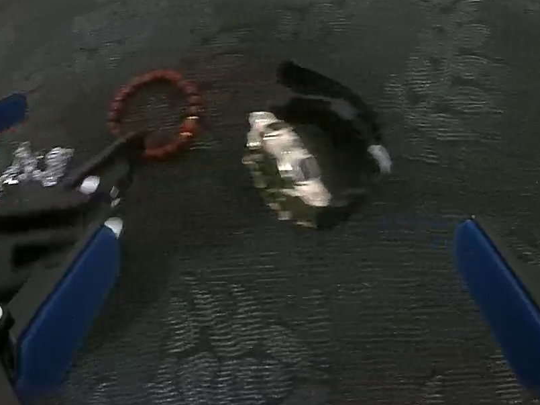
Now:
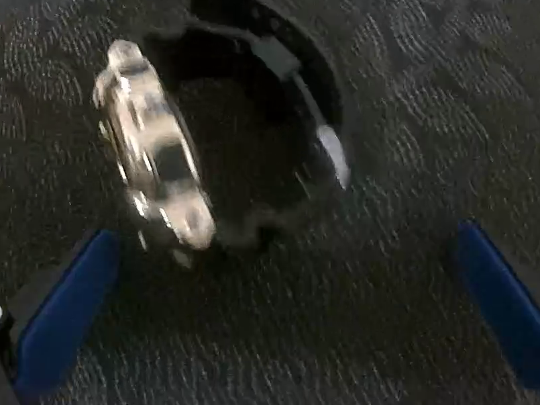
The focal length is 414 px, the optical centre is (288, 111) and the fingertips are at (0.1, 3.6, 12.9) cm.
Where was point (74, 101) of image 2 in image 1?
[212, 148]
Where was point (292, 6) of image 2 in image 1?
[343, 70]
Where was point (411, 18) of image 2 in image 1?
[419, 67]
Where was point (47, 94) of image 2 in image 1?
[188, 146]
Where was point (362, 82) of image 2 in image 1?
[392, 115]
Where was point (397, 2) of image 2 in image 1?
[409, 57]
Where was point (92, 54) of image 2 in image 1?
[218, 116]
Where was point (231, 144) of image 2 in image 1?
[321, 159]
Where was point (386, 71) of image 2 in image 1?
[405, 106]
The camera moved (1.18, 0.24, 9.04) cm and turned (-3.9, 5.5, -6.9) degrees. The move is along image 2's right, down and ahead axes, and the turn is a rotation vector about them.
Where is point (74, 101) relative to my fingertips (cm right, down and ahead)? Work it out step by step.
In image 1: (212, 148)
Lens distortion: too large to triangulate
Estimated depth ≈ 13.6 cm
Right of the camera ≈ -7.8 cm
Down from the camera ≈ -0.4 cm
From the fingertips = (right, down, depth) - fingertips = (-7.8, -0.4, 13.6) - (0.1, 3.6, 12.9) = (-7.9, -4.0, 0.7) cm
Between the fingers? no
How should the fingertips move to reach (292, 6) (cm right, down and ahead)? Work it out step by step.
In image 1: (343, 70)
Lens distortion: too large to triangulate
Estimated depth ≈ 15.7 cm
Right of the camera = (x - centre x) · depth / focal length = (292 - 288) · 15.7 / 414 = 0.2 cm
Down from the camera = (y - centre y) · depth / focal length = (6 - 111) · 15.7 / 414 = -4.0 cm
From the fingertips = (right, down, depth) - fingertips = (0.2, -4.0, 15.7) - (0.1, 3.6, 12.9) = (0.1, -7.6, 2.8) cm
Between the fingers? no
